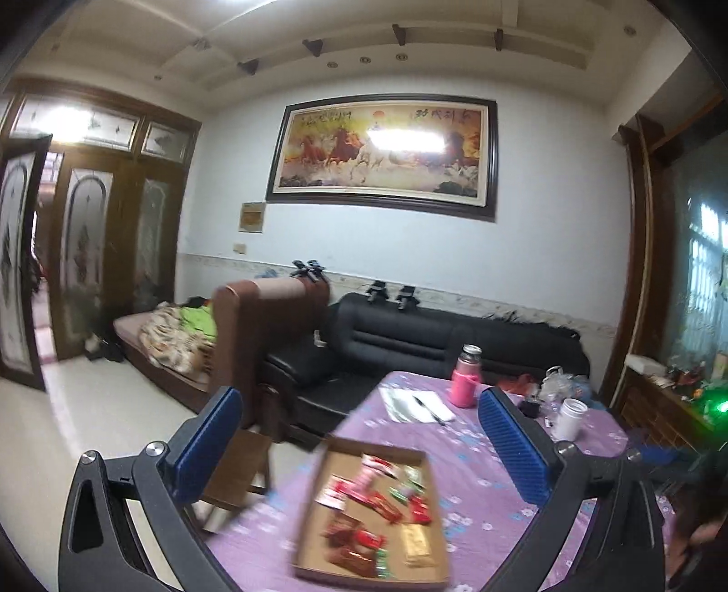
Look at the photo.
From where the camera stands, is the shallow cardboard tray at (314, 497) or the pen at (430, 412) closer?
Looks like the shallow cardboard tray.
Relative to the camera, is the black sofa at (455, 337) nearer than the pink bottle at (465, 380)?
No.
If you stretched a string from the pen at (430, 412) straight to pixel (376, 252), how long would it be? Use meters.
They're about 1.50 metres apart.
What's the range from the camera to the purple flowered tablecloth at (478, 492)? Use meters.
Somewhere near 0.42 metres.
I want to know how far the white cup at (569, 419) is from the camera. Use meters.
About 0.56 metres.
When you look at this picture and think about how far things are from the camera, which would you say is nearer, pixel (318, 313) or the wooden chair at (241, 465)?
That's the wooden chair at (241, 465).
